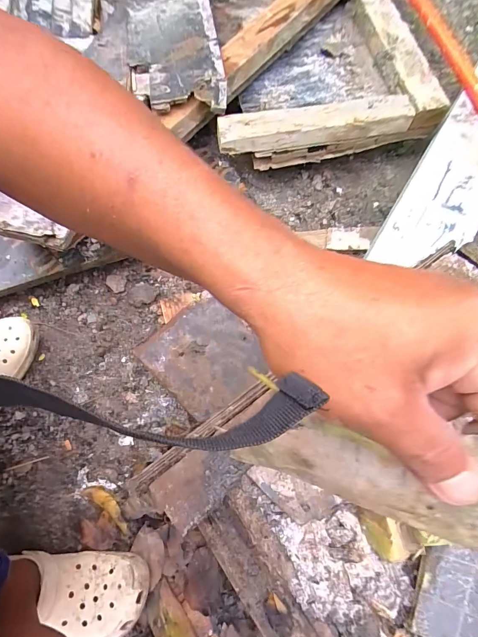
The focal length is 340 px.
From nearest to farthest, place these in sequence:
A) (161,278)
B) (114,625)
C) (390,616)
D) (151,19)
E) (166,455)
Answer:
(166,455), (114,625), (390,616), (161,278), (151,19)

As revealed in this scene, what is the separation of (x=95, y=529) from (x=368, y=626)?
46.5cm

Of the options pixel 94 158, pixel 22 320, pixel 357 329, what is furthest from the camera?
pixel 22 320

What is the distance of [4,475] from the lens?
50.4cm

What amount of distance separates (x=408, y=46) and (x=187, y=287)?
2.487 feet

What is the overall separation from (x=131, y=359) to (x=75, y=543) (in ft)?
1.175

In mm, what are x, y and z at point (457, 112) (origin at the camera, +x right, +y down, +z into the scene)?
(464, -428, 899)

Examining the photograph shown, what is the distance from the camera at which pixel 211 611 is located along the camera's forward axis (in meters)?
0.420

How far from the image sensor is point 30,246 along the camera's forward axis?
0.720 metres

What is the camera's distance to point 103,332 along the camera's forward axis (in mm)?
707

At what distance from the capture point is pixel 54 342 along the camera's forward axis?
0.674 meters

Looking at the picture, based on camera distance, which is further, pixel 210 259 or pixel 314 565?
pixel 314 565

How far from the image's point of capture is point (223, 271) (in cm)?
14.6

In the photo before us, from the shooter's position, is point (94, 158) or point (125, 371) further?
point (125, 371)

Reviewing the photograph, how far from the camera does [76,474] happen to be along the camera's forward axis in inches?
20.86

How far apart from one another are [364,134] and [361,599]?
934 mm

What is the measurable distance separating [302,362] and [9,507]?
2.056 ft

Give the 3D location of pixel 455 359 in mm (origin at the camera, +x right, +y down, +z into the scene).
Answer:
(75, 17, 128)

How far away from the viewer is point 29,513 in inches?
19.10

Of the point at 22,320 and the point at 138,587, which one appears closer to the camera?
the point at 138,587

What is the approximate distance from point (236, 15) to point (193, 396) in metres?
1.022

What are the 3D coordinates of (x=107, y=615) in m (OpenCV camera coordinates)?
(-0.185, 0.420, 0.386)

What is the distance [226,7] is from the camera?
1.051 metres
